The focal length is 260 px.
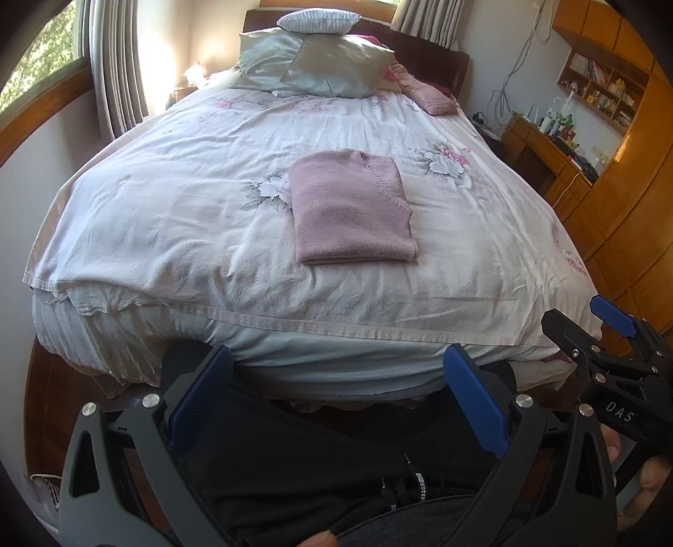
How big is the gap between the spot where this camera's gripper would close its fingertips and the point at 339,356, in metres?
0.295

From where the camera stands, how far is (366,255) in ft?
1.355

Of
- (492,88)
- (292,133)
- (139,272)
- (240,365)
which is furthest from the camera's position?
(492,88)

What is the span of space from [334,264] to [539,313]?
49.8 cm

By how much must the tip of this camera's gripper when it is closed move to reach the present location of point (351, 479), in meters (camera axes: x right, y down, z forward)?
(0.014, 0.195, 0.098)

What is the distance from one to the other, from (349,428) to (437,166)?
856mm

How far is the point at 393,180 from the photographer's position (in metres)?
0.487

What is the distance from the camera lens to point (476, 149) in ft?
3.102

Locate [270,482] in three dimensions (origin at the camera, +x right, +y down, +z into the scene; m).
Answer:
(-0.077, 0.232, 0.217)

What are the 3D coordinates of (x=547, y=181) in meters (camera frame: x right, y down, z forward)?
(2.080, -0.951, 1.828)

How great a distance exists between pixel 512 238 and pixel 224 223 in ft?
2.208

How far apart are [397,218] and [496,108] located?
8.045 feet

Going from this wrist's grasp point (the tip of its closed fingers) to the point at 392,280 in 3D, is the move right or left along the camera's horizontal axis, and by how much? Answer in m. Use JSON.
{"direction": "right", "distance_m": 0.089}

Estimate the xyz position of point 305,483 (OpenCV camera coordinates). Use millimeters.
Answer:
(-37, 231, 221)

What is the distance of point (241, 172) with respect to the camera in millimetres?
501

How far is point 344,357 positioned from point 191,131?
2.257 feet

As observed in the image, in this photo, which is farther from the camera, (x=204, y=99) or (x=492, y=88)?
(x=492, y=88)

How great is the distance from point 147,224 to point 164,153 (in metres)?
0.266

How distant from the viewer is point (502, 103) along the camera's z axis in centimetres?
169.0

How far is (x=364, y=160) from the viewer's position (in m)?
0.516

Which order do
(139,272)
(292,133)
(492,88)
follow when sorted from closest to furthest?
(139,272)
(292,133)
(492,88)

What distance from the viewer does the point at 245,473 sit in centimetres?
22.3

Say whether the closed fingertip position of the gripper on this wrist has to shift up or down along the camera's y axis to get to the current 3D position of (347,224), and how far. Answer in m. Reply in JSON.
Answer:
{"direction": "up", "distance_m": 0.121}

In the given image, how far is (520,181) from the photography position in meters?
0.845

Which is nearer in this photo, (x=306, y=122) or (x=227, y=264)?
(x=227, y=264)

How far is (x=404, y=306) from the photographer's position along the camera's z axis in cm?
42.0

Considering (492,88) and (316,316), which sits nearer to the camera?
(316,316)
